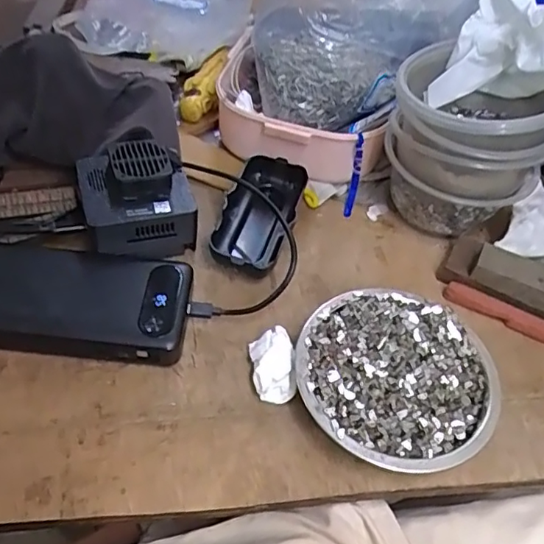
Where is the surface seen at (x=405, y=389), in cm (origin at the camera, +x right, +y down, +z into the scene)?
(7.9, 7.1, 33.4)

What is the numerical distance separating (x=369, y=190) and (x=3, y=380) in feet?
1.031

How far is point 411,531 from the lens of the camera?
0.345m

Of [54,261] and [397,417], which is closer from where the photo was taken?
[397,417]

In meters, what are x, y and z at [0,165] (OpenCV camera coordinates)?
(-0.215, -0.084, 0.435)

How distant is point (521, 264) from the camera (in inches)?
16.04

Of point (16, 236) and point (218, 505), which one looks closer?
point (218, 505)

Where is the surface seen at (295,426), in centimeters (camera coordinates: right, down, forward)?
(1.4, 9.5, 34.0)

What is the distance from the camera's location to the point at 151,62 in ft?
1.772

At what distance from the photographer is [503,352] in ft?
1.277

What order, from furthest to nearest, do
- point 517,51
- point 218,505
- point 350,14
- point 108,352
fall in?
point 350,14
point 517,51
point 108,352
point 218,505

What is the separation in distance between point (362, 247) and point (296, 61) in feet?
0.517

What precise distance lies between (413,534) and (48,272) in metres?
0.289

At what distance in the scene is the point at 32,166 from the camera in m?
0.442

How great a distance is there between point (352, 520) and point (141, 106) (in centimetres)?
33.6

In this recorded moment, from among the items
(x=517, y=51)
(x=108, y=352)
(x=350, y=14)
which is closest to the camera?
(x=108, y=352)

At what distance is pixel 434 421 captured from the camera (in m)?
0.332

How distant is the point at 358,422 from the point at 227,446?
0.078 metres

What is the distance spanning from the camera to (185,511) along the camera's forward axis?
303 millimetres

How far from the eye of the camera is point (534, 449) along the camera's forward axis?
34.9cm

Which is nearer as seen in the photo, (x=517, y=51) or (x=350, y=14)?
(x=517, y=51)

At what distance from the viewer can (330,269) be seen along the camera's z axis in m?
0.427

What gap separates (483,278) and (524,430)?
10.7 centimetres
